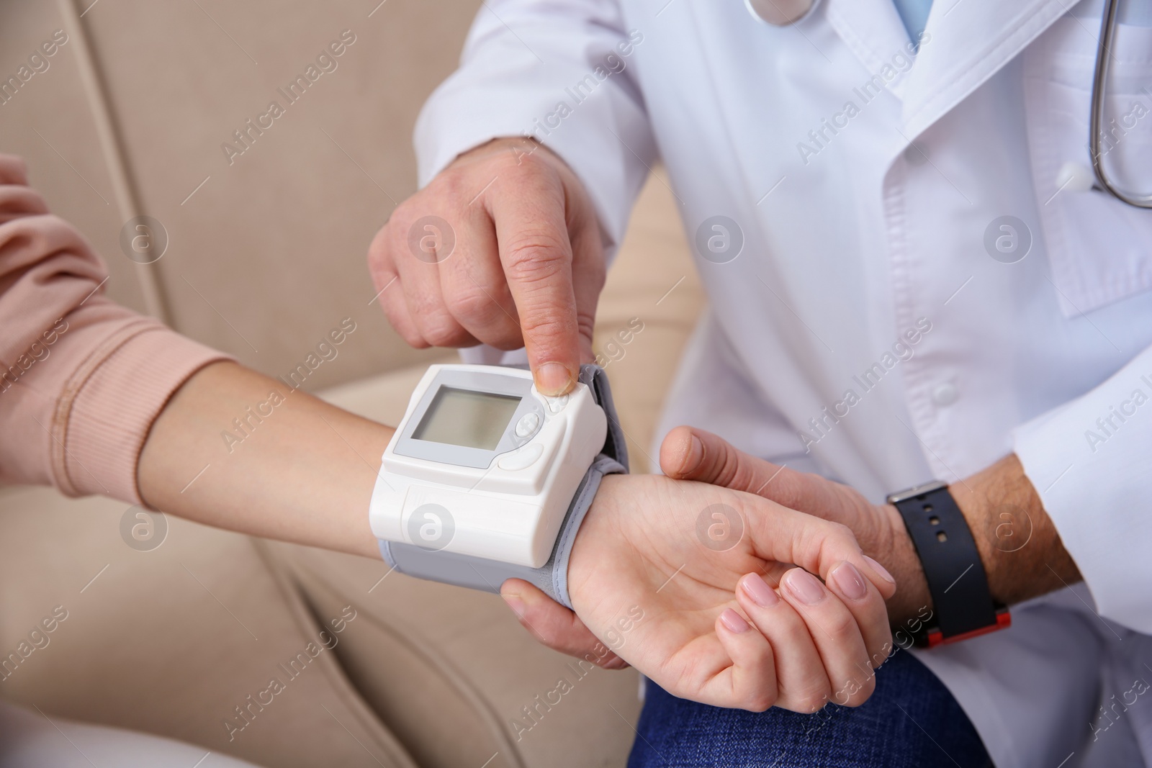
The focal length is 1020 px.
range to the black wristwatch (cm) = 35
